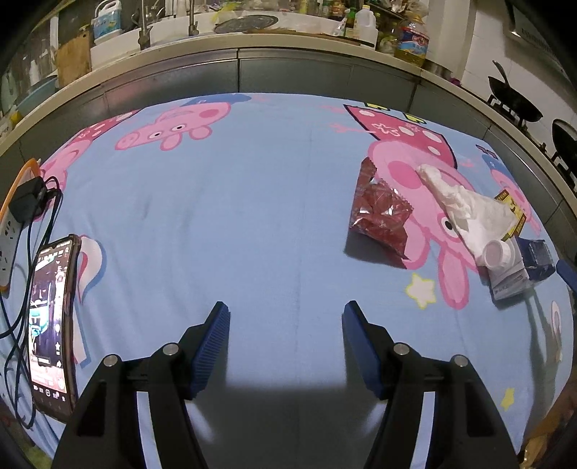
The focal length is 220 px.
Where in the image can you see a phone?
[50, 320]

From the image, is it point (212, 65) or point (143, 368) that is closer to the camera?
point (143, 368)

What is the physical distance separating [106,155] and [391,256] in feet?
1.203

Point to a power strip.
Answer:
(9, 231)

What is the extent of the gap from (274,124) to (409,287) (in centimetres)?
24.0

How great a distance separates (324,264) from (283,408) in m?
0.094

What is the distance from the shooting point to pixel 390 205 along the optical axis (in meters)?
0.158

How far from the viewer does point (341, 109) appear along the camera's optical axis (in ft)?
1.010

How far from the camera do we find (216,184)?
0.595ft

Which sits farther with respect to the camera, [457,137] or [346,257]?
[457,137]

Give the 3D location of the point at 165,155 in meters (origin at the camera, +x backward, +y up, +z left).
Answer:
(-0.207, 0.104, 0.135)

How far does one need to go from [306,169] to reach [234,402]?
194 mm

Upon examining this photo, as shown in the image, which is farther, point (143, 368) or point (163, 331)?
point (163, 331)

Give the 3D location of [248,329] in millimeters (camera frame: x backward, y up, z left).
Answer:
(-120, -46, 21)

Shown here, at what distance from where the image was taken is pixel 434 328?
12.4 centimetres

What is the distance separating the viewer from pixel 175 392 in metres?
0.053

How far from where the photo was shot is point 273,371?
10.8 cm

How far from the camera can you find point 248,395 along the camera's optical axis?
0.326 feet

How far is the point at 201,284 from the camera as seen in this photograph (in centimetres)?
13.1
